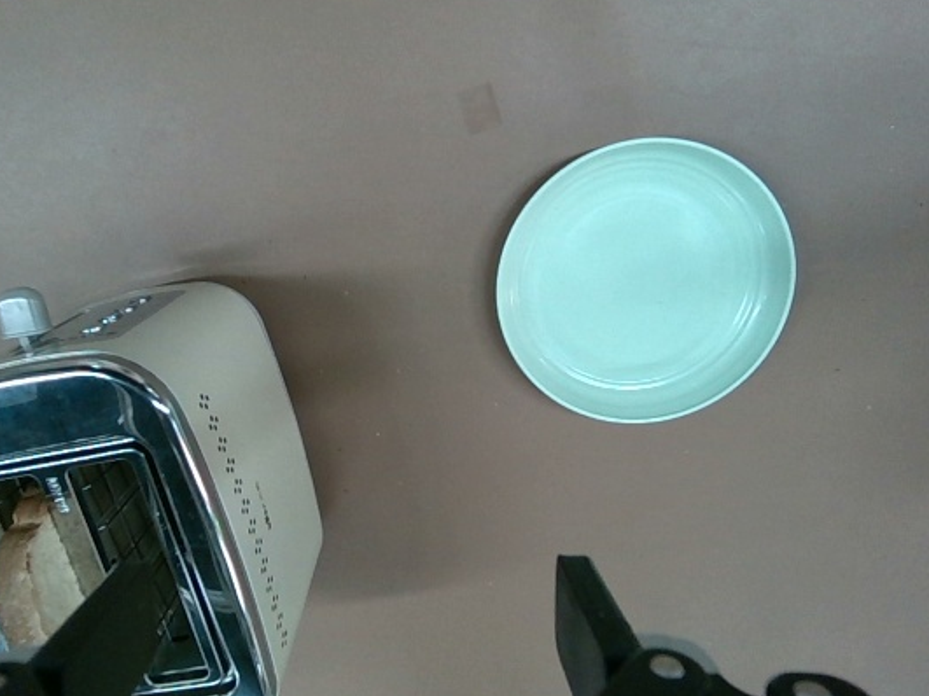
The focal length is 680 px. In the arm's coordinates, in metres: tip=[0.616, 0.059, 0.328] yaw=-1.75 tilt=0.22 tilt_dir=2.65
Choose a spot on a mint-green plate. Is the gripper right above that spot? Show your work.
Mint-green plate: at (648, 270)
Where the gripper would land: (419, 266)
Offset right in the image ≈ 0.160 m
Offset up in the image ≈ -0.002 m
Image right, in the arm's axes = (cos(yaw), sin(yaw)) = (cos(-1.75), sin(-1.75)) = (-0.178, -0.984)
Image up, in the arm's axes = (-sin(yaw), cos(yaw)) = (0.984, -0.178)
Move = offset right · image right + offset up · image up = 0.160 · (-0.178, -0.984) + (-0.002) · (0.984, -0.178) = (-0.030, -0.157) m
Target = tip + move = (0.616, 0.059) + (-0.030, -0.157) = (0.586, -0.098) m
Distance to move = √((-0.030)² + (-0.157)²) = 0.160 m
Lined up (within 0.02 m)? 0.160 ≥ 0.02, so no
